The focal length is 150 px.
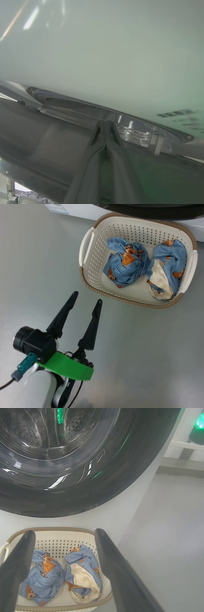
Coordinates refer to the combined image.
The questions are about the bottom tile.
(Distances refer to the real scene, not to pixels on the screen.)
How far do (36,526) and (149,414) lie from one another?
15.18 inches

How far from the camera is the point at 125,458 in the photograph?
1.088 feet

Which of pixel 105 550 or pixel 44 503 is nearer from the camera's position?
pixel 105 550

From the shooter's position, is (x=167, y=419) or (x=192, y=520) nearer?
(x=167, y=419)

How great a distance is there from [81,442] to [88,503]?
0.471 ft

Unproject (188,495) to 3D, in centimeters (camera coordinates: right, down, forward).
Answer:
(59.8, -10.0, 119.1)

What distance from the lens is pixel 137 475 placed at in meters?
0.352

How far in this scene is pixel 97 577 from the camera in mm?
419

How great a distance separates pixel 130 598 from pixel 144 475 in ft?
1.293

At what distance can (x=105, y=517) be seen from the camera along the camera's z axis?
487 millimetres

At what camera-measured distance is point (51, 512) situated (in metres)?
0.362

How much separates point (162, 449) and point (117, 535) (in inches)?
12.01

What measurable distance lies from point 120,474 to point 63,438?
15.8 centimetres

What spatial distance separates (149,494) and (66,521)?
748mm

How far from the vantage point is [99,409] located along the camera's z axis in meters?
0.311

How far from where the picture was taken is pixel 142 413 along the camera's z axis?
0.954 ft

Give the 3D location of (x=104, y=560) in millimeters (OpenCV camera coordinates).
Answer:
(2, 28, 84)

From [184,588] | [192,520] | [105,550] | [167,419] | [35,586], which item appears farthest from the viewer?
[192,520]

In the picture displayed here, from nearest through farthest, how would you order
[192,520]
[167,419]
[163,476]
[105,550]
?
[105,550] → [167,419] → [192,520] → [163,476]

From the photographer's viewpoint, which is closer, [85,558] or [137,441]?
[137,441]

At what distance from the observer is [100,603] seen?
12.86 inches

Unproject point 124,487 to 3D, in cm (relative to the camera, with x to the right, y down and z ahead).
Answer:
(4.8, -5.0, 36.0)

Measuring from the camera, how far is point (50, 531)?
0.451m
